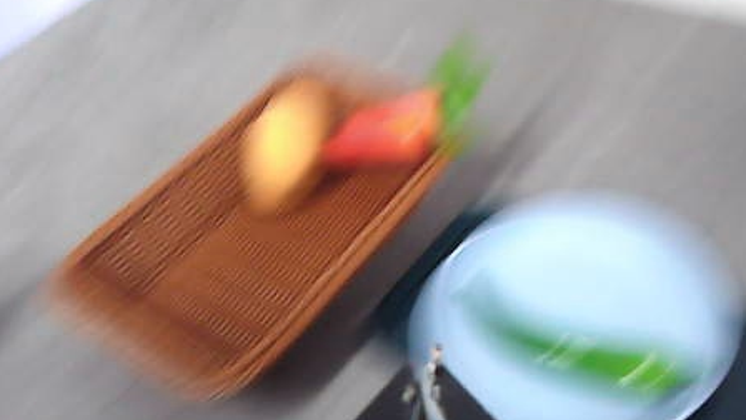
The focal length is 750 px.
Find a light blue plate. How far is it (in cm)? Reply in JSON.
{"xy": [600, 265], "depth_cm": 55.0}
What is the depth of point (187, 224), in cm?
60.3
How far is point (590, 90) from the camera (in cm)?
69.9
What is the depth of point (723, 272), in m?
0.545
